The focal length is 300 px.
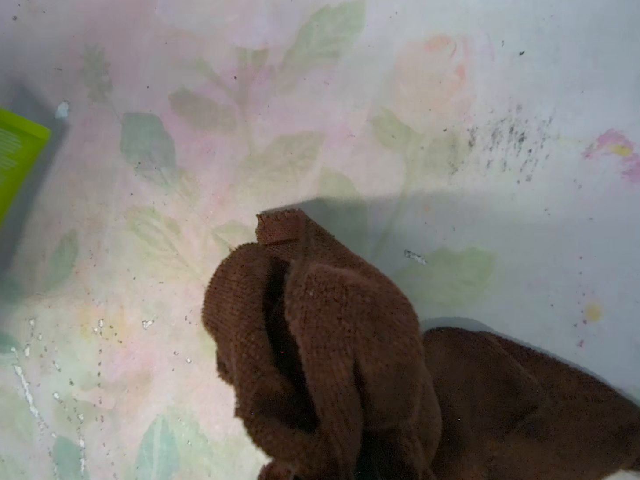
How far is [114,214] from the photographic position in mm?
181

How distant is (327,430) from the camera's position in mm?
63

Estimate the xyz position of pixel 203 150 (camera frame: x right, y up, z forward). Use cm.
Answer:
(-6.7, 4.8, 17.6)

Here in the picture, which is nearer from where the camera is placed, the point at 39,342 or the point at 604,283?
the point at 604,283

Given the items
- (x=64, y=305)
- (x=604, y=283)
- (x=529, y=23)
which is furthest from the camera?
(x=64, y=305)

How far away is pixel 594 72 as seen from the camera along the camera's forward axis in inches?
5.71

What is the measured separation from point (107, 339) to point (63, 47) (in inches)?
7.10

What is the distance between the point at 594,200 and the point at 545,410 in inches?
3.65

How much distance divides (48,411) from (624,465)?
29.2cm

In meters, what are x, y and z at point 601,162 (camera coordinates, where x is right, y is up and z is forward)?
(0.133, 0.034, 0.140)

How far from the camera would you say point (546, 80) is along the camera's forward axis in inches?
5.84

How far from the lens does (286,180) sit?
0.541ft

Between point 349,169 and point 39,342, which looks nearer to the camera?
point 349,169

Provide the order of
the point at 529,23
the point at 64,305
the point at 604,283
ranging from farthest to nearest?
the point at 64,305, the point at 529,23, the point at 604,283

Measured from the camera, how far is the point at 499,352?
0.128 m

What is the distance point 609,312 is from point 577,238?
0.111 feet

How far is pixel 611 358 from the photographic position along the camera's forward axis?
129 millimetres

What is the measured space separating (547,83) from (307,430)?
18.1 cm

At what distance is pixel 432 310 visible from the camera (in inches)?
5.67

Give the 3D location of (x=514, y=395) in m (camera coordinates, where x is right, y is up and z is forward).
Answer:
(0.084, -0.063, 0.123)

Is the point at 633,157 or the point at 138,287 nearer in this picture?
the point at 633,157

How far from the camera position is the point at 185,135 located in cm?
17.9

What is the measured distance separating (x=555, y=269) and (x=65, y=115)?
294 millimetres
